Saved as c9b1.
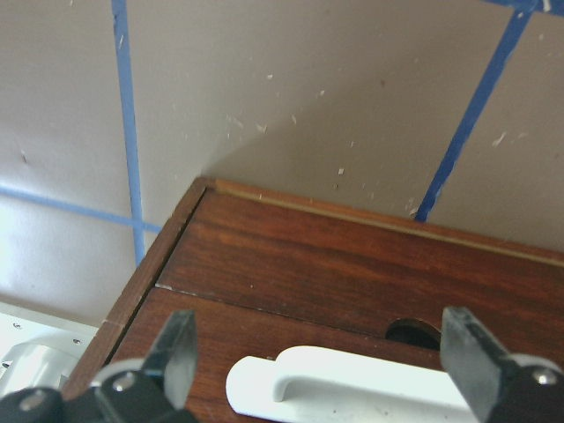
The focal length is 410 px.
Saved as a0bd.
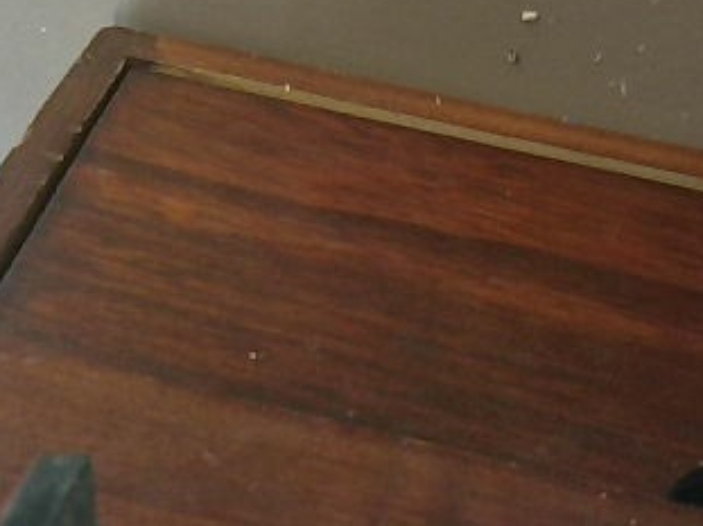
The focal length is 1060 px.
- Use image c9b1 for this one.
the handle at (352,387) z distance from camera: 18.1 cm.
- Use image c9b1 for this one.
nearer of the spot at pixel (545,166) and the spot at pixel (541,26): The spot at pixel (541,26).
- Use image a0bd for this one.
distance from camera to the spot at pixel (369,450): 20.2 cm.
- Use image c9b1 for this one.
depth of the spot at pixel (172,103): 30.2 cm.
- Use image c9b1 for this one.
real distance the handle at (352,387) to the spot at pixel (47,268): 40.5 cm.
